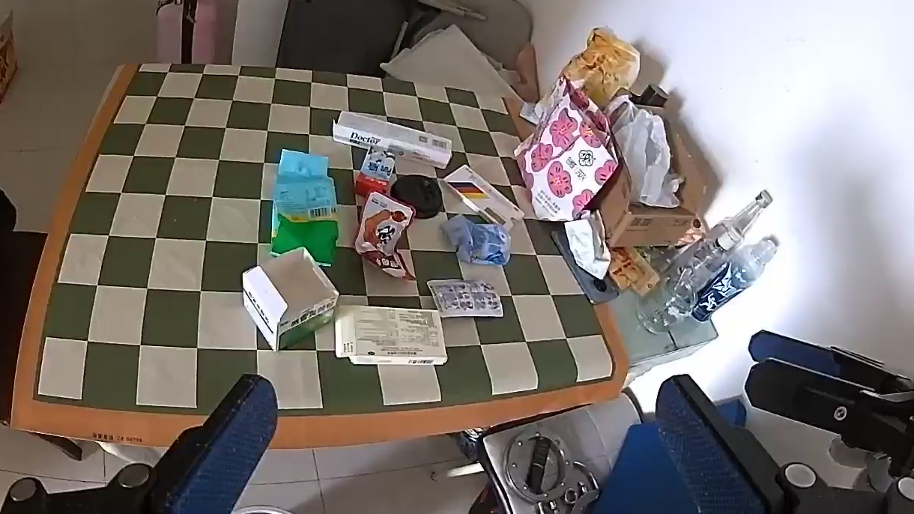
The crumpled blue glove, compared to the green-blue packet, appears on the right side in the image.
the on-screen vertical direction for getting the open white-green carton at column 289, row 297 to the pink flowered bag at column 566, row 158 is up
toward the open white-green carton at column 289, row 297, the camera-relative depth direction for the cardboard box at column 656, row 199: closer
Considering only the image's vertical axis, the way the open white-green carton at column 289, row 297 lies from the long white Doctor box at column 392, row 139 is down.
The displacement taking the open white-green carton at column 289, row 297 to the flat white box at column 392, row 334, expressed in the camera's left/right, up/down and forward/back, is 101 millimeters right, 56 millimeters down and 92 millimeters forward.
Since the blister pack won't move, the open white-green carton at column 289, row 297 must go to the right in the image to meet it.
Horizontal move in the image needed to bring the flat white box at column 392, row 334 to the cardboard box at column 656, row 199: right.
